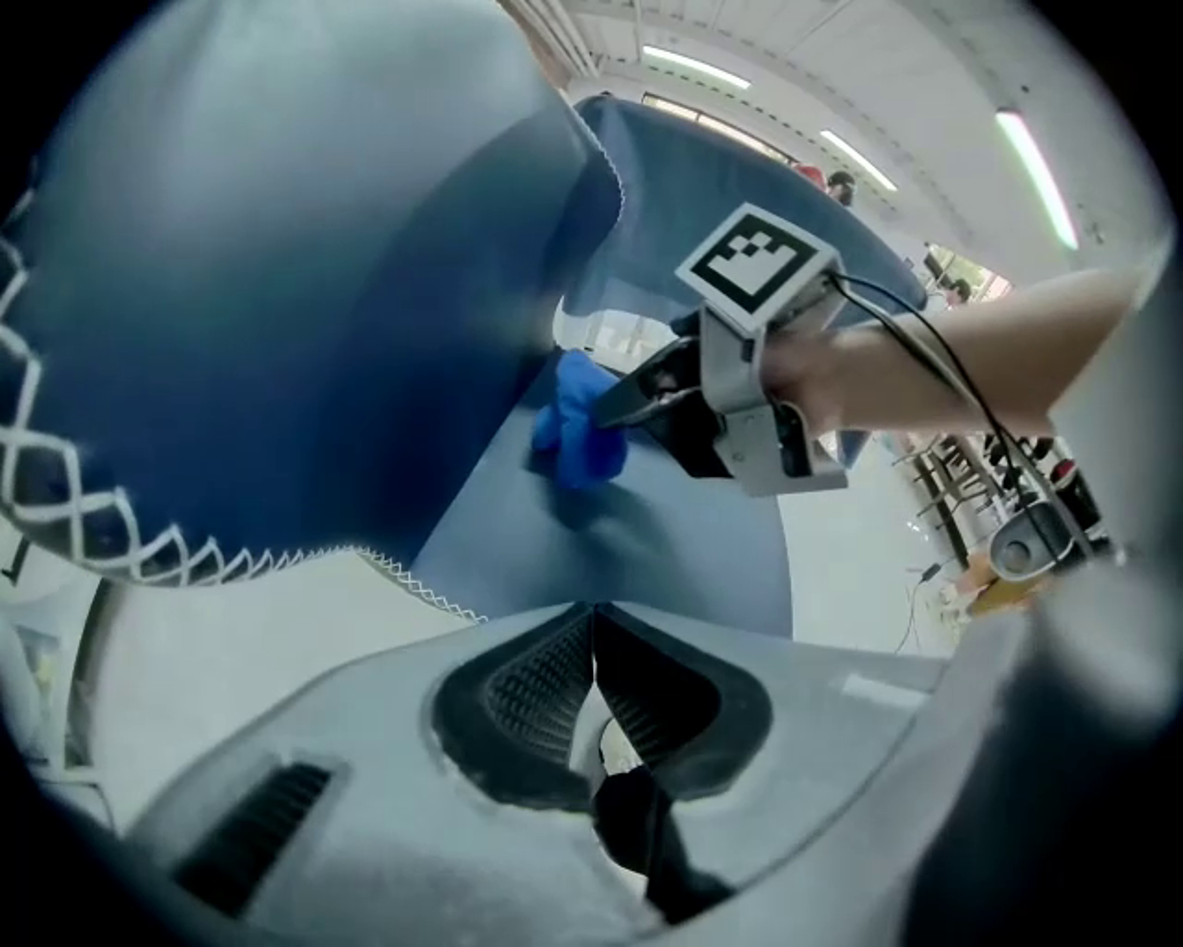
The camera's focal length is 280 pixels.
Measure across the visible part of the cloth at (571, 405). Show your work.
True span ~ 12.4 cm
Edge pixels: (562, 356), (588, 487)
Span in pixels = sqrt((588 - 562)**2 + (487 - 356)**2) = 134 px
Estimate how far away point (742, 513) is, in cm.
30.8
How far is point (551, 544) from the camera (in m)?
0.232
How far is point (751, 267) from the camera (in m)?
0.115
